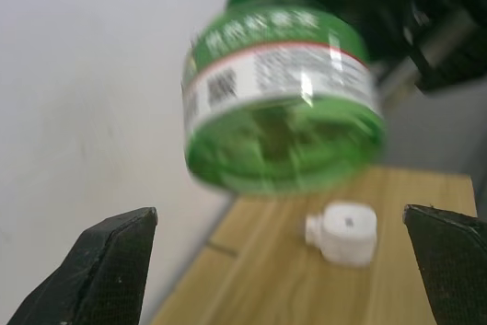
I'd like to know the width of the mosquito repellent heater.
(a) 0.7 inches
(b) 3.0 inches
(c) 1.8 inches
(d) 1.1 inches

b

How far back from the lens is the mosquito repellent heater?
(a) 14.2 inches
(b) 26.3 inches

a

